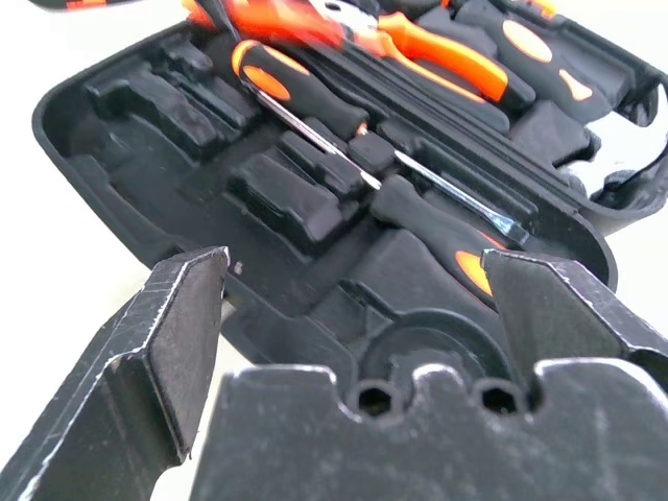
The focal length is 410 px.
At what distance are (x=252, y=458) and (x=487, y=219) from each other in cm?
17.7

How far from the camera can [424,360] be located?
0.150 meters

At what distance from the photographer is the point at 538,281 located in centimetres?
7.8

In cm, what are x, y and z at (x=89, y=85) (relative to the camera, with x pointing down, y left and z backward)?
(-7.8, 11.4, -19.3)

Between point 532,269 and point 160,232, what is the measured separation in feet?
0.431

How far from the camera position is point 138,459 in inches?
2.38

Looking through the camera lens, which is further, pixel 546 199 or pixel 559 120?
pixel 559 120

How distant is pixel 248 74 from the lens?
0.713 feet

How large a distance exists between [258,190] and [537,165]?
133 millimetres

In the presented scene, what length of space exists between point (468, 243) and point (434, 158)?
54mm

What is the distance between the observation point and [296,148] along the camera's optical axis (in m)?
0.196

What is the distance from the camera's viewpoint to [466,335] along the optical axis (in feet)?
0.503

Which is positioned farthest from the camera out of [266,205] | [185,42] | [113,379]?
[185,42]

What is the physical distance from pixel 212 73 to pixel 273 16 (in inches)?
1.80

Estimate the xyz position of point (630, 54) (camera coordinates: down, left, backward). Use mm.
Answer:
(-121, -188, -254)

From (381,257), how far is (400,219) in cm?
2.2

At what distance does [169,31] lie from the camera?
8.43 inches

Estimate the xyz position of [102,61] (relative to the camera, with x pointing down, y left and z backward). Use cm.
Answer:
(-9.1, 10.9, -19.6)

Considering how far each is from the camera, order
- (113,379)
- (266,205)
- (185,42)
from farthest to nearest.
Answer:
1. (185,42)
2. (266,205)
3. (113,379)

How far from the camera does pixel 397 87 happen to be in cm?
21.4

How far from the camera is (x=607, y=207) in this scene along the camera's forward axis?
0.681 feet

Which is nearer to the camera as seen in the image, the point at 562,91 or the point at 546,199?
the point at 546,199

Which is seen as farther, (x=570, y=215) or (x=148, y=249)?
(x=570, y=215)
